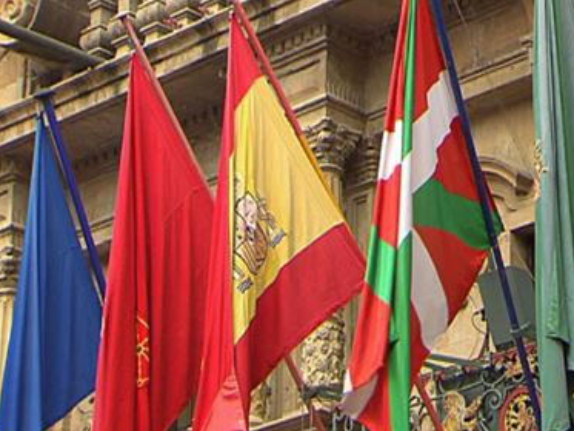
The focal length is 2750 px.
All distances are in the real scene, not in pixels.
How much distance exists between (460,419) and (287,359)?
1.23 m

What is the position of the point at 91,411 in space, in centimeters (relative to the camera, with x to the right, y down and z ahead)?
(-159, 160, 2249)

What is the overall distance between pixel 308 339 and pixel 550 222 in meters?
3.51

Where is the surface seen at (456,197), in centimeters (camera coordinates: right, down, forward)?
(110, -12, 1787)

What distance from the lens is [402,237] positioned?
17.5 meters

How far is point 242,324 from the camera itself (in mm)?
18124

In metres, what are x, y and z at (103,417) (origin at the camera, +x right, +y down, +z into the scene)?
(-1.25, 1.38, 18.76)

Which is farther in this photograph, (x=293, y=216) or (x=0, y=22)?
(x=0, y=22)

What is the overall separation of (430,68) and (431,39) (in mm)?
197

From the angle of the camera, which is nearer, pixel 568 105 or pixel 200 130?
pixel 568 105

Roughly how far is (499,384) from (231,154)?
8.06 feet

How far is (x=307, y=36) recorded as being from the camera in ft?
69.1

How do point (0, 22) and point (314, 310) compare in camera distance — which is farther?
point (0, 22)

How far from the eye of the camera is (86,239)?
2031cm

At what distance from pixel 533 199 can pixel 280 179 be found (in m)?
2.10

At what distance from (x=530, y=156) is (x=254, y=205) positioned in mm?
2403

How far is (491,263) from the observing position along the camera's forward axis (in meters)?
19.5

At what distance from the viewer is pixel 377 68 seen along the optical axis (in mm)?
21113

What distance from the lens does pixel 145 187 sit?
1955 cm

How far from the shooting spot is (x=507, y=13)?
20276 millimetres

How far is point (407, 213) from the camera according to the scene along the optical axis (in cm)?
1753
